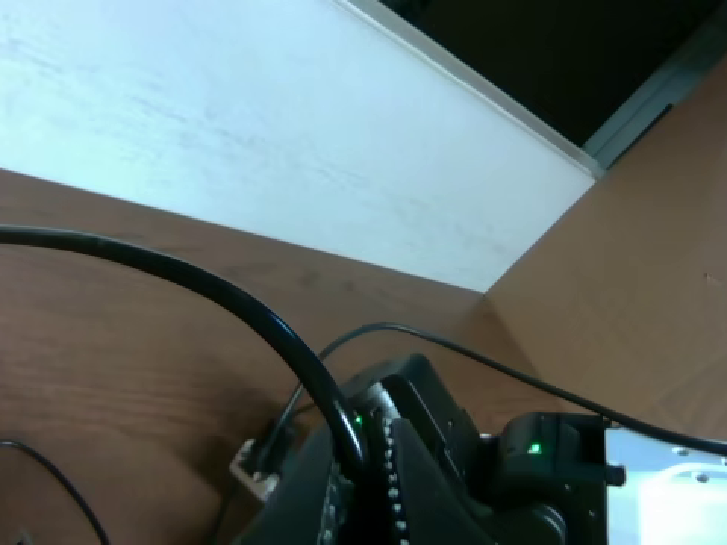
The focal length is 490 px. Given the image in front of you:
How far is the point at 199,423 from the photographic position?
0.481 metres

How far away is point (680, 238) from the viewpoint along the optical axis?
0.891 m

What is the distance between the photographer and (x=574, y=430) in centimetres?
28.5

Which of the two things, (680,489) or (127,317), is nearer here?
(680,489)

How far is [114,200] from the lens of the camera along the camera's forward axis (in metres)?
0.638

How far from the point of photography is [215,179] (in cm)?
68.8

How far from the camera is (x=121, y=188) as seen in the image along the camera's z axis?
2.099 ft

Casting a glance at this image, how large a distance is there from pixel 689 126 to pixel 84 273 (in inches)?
41.01

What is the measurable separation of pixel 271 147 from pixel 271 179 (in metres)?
0.052

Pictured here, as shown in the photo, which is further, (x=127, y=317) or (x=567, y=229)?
(x=567, y=229)

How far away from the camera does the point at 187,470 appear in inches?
17.28

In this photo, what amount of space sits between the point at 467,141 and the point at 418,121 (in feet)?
0.380

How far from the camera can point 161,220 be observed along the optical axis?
26.28 inches

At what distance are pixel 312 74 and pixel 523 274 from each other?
2.253 ft

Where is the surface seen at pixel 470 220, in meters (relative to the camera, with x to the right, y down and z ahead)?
(0.213, -0.105, 0.983)

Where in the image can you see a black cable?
[152, 264]

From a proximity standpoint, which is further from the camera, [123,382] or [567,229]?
[567,229]

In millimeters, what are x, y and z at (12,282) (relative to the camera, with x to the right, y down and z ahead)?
(-335, 9, 467)
